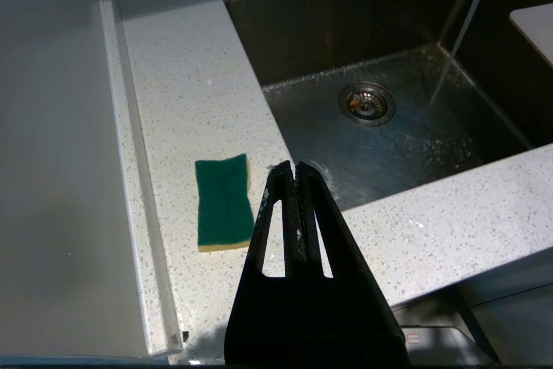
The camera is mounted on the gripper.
To push the round drain closer to the green sponge, which way in the camera image should the gripper shove it, right or left? Answer: left
Which piece, right or left, would the green sponge land in if the picture were sliced top to bottom at a point between the green sponge and the round drain? Answer: left
Suppose a leash fixed at the camera lets a toy go as far as the round drain at most. Could the toy get to the green sponge? Answer: yes
